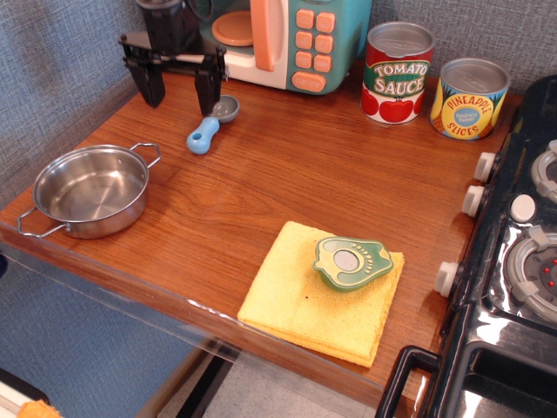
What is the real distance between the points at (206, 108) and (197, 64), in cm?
4.0
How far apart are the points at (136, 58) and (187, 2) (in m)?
0.072
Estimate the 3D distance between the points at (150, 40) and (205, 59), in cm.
5.0
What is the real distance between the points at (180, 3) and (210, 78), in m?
0.067
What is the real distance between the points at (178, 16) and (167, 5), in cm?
2.1
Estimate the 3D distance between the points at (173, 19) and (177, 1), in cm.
1.5
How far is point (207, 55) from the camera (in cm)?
45.8
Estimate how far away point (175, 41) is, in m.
0.452
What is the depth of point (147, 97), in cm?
50.8
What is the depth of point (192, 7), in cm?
46.6
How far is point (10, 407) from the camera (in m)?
0.265
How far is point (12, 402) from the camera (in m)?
0.267
